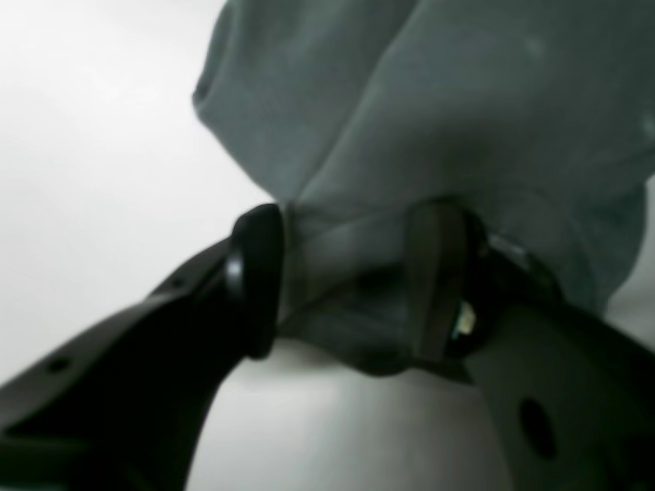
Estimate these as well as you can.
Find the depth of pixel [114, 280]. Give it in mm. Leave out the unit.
160
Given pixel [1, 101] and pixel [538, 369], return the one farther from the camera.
pixel [1, 101]
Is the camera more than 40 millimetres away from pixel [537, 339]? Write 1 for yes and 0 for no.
1
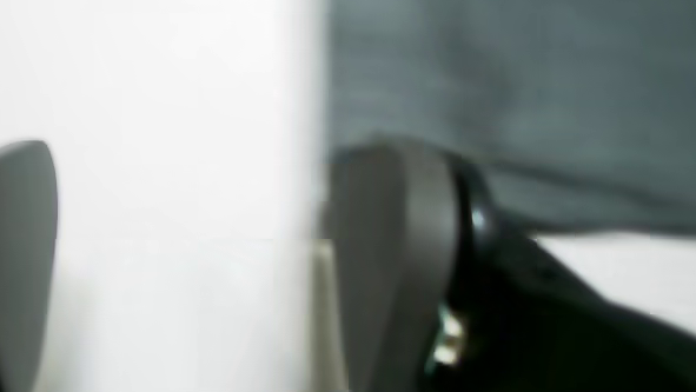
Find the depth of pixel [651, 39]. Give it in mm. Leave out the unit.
138
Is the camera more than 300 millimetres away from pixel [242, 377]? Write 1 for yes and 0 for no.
0
